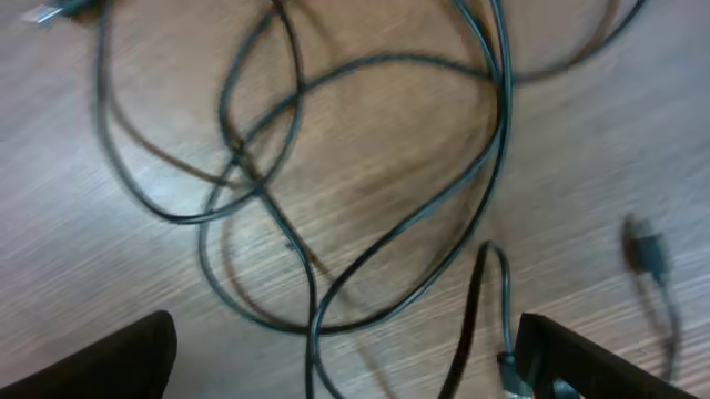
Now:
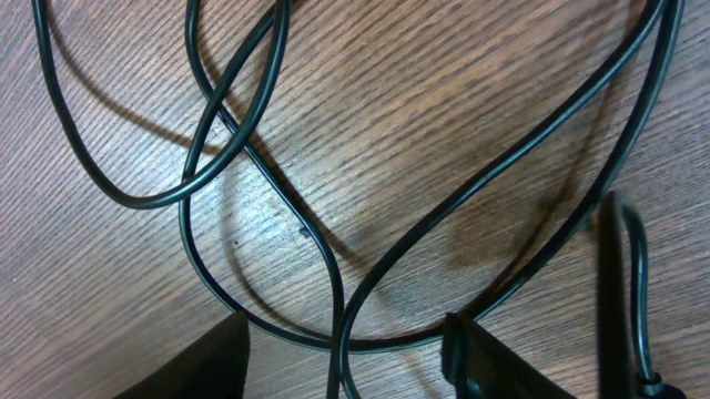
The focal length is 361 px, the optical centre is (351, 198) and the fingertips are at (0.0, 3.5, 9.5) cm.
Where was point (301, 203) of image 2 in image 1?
[287, 227]
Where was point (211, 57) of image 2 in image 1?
[235, 123]
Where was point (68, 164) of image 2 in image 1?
[95, 186]
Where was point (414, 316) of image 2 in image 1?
[360, 309]
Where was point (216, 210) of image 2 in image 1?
[221, 228]
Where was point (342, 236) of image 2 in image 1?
[314, 252]
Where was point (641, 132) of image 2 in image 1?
[490, 201]
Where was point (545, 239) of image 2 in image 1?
[441, 259]
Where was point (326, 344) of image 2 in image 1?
[296, 331]
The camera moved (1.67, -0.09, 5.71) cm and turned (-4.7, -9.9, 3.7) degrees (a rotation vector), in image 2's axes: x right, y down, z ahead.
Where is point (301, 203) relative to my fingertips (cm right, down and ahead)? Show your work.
Match in image 1: (287, 227)
Lens distortion: small
Without the rotation = (287, 227) rotated by (4.7, 9.9, -3.7) degrees = (351, 199)
Disparity in x = 351 - 301 = 50 px
Pixels from centre = 351 - 351 = 0 px
Depth = (focal length * move right - pixels from centre * move ahead) / disparity = (361 * 1.67 - 0 * 5.71) / 50 = (602.87 - 0) / 50 = 602.87 / 50 = 12.1 cm
Right of the camera = (x - centre x) * depth / focal length = (301 - 351) * 12.1 / 361 = -1.7 cm
Down from the camera = (y - centre y) * depth / focal length = (203 - 198) * 12.1 / 361 = 0.2 cm
From the fingertips = (right, down, depth) - fingertips = (-1.7, 0.2, 12.1) - (0.0, 3.5, 9.5) = (-1.7, -3.3, 2.6) cm
Between the fingers? no
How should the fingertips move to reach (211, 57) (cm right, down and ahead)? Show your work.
Match in image 1: (235, 123)
Lens distortion: small
Without the rotation = (235, 123) rotated by (4.7, 9.9, -3.7) degrees = (294, 101)
Disparity in x = 294 - 211 = 83 px
Pixels from centre = 294 - 351 = -57 px
Depth = (focal length * move right - pixels from centre * move ahead) / disparity = (361 * 1.67 - (-57) * 5.71) / 83 = (602.87 - (-325.47)) / 83 = 928.34 / 83 = 11.2 cm
Right of the camera = (x - centre x) * depth / focal length = (211 - 351) * 11.2 / 361 = -4.3 cm
Down from the camera = (y - centre y) * depth / focal length = (57 - 198) * 11.2 / 361 = -4.4 cm
From the fingertips = (right, down, depth) - fingertips = (-4.3, -4.4, 11.2) - (0.0, 3.5, 9.5) = (-4.3, -7.9, 1.7) cm
Between the fingers? no
